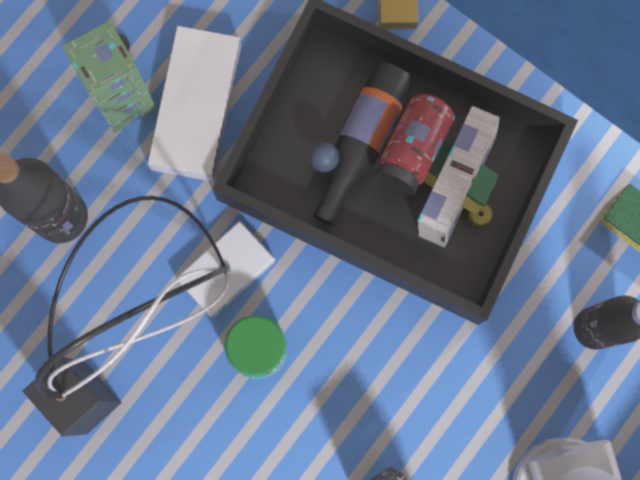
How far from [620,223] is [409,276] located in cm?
31.0

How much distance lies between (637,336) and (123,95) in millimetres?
717

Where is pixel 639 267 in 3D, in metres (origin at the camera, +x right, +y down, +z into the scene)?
(0.444, 0.038, 1.489)

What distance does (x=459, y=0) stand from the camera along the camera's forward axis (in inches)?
93.18

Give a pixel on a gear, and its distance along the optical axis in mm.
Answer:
(483,218), 1474 mm

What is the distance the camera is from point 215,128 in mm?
1467

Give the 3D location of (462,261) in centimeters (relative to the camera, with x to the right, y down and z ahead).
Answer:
(19.7, 3.0, 148.2)

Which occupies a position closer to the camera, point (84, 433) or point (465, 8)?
point (84, 433)

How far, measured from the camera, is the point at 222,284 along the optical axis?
4.728 ft

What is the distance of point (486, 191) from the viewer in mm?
1452

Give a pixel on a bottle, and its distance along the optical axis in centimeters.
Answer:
(364,135), 144.6 centimeters

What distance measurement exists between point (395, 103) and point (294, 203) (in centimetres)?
19.6

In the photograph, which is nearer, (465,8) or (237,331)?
(237,331)

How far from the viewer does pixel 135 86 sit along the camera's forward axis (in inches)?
54.42

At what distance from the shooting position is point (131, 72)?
1.331m

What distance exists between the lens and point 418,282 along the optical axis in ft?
4.604

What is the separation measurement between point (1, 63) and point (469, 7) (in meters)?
1.182

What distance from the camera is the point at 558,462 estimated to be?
4.275ft

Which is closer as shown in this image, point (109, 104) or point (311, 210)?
point (109, 104)
